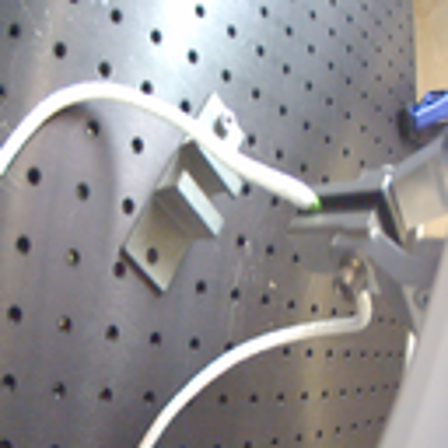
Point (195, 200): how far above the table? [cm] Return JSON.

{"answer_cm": 2.9}

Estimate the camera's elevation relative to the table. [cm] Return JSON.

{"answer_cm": 18.3}

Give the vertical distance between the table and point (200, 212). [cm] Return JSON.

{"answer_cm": 2.9}

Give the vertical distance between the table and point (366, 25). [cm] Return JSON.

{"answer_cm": 0.0}

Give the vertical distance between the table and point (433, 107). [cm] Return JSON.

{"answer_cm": 3.1}

